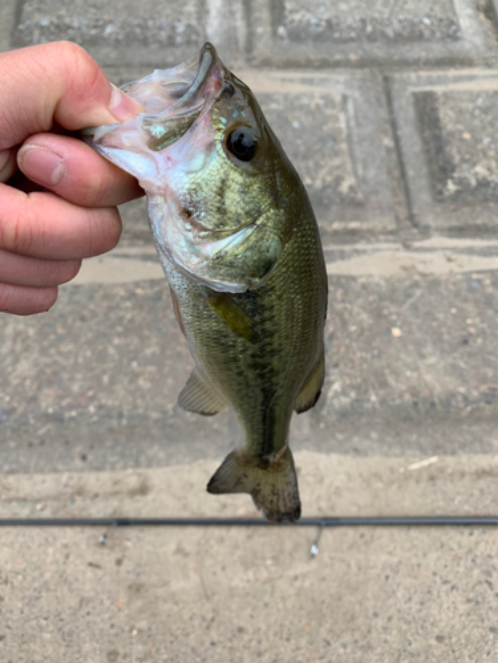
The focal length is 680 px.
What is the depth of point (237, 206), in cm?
23.4
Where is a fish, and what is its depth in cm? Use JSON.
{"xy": [231, 261], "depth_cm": 23.7}
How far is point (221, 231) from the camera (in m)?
0.236
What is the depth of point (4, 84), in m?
0.219
